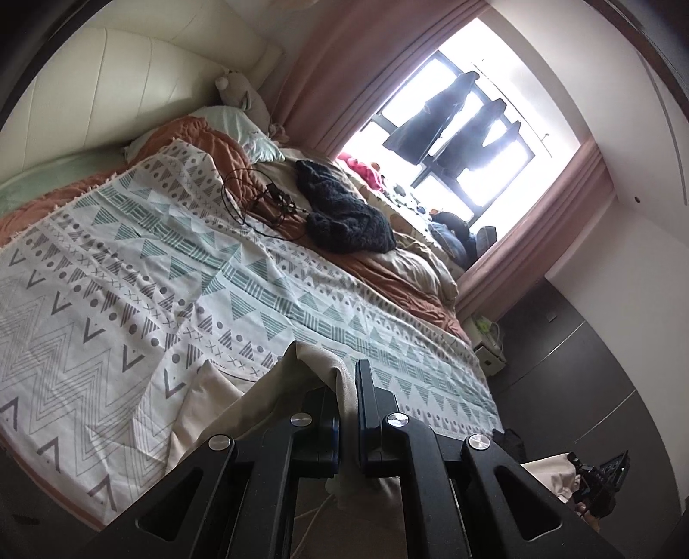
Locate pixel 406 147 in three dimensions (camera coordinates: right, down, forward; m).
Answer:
(0.464, -1.156, 1.742)

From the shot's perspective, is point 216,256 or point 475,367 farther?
point 475,367

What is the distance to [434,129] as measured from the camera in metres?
1.652

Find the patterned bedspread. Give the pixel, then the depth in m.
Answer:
[129,280], 0.365 m

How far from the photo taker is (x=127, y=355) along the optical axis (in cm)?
28.4

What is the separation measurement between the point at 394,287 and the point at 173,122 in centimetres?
113.0

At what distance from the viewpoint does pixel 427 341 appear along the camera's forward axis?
1.005 m

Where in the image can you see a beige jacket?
[276, 387]

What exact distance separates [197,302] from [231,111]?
905mm

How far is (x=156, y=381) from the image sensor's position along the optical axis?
0.286 meters

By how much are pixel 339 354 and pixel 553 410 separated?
1.711 metres

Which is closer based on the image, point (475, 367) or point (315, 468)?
point (315, 468)

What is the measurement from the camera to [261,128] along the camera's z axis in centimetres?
109.2

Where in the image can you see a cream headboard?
(108,99)

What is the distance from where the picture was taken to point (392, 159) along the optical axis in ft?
6.982

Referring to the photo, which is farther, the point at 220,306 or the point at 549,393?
the point at 549,393

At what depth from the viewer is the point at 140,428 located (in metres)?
0.228

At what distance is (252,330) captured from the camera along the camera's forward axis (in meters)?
0.512

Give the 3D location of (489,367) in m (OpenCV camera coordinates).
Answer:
(1.154, 0.551, 1.849)

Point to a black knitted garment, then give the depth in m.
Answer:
[345,215], 1.080 m

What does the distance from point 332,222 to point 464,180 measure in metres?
2.135
